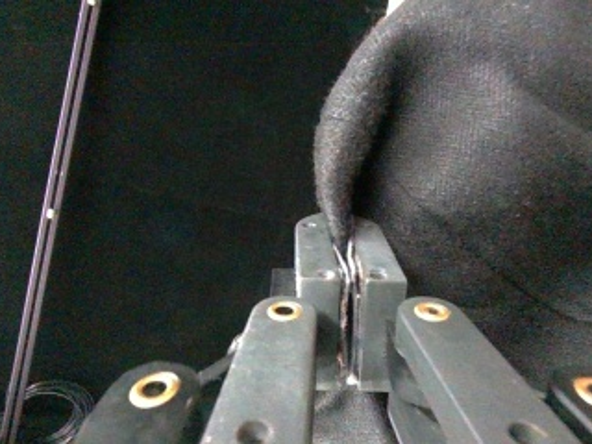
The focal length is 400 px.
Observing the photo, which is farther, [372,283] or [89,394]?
[89,394]

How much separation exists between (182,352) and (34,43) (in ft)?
3.32

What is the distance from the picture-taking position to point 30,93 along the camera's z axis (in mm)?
1011

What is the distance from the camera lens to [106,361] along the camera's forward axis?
1310 millimetres

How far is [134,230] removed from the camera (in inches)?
47.88

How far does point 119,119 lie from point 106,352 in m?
0.74

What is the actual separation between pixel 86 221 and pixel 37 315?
11.65 inches

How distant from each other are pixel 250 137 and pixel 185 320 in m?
0.65

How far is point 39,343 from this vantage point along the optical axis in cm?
121.4

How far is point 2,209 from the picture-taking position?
3.486 ft

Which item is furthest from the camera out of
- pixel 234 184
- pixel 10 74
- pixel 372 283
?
pixel 234 184

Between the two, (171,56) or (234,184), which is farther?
(234,184)

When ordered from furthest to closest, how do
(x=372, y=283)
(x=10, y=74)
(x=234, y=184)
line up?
(x=234, y=184)
(x=10, y=74)
(x=372, y=283)

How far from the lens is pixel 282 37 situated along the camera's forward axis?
119.7 centimetres

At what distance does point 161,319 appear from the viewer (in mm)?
1331

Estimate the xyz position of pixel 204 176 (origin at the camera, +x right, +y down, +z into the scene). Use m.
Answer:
(-0.282, -0.140, 1.245)

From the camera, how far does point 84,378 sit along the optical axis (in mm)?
1301

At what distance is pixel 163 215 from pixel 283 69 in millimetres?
579

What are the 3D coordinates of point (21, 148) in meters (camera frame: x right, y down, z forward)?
(-0.710, -0.189, 1.038)

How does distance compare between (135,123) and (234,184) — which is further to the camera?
(234,184)

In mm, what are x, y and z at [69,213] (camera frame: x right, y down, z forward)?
(-640, -23, 1136)

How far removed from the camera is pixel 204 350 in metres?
1.42

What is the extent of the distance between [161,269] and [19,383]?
50.3 cm
